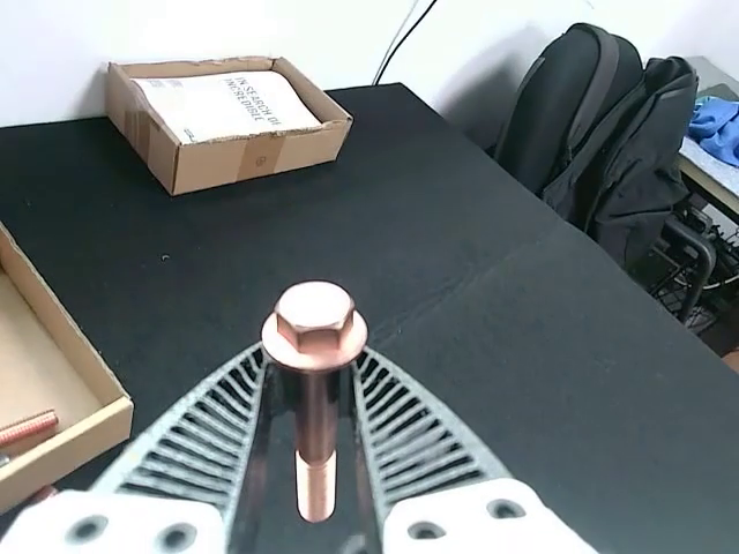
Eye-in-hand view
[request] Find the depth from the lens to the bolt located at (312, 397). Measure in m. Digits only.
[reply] 0.118
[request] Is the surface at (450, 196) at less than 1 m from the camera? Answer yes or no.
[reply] yes
